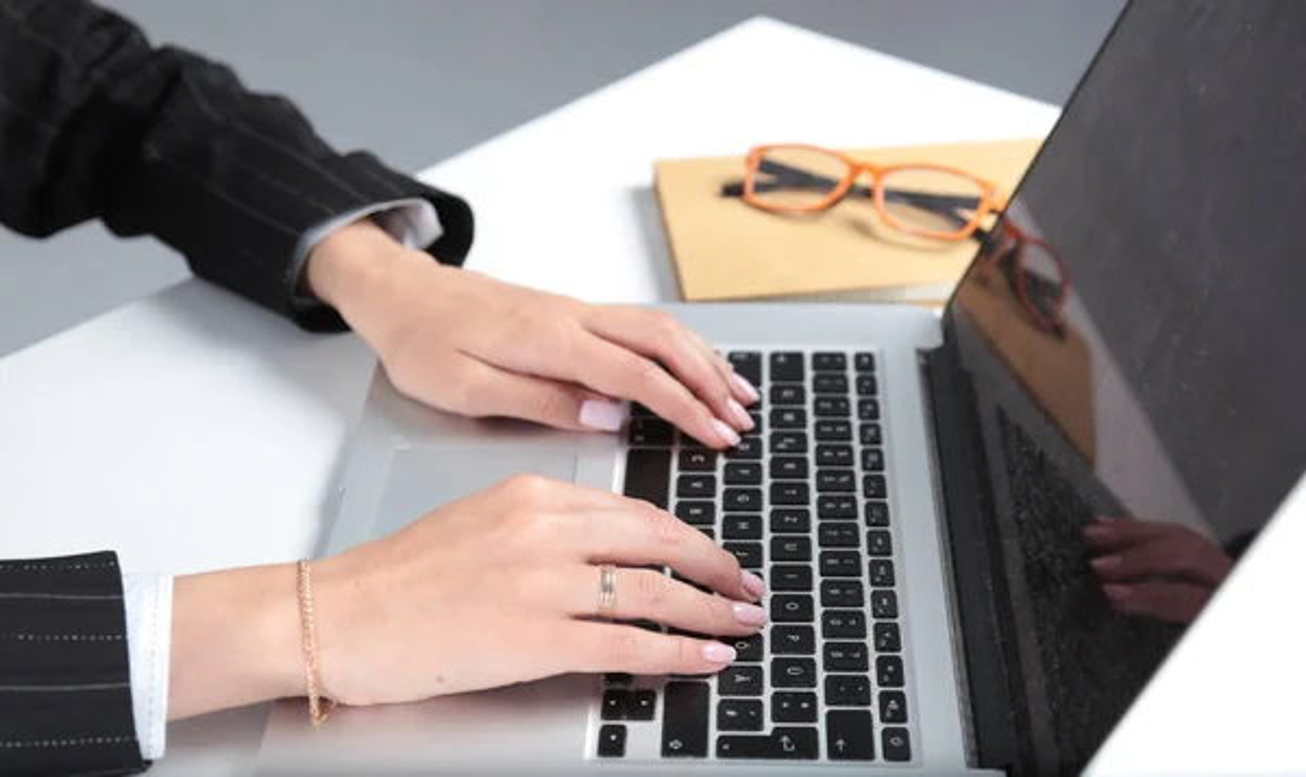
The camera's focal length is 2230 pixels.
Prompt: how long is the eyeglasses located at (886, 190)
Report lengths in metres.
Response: 0.131 meters

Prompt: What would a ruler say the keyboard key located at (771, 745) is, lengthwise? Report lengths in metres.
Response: 0.035 meters

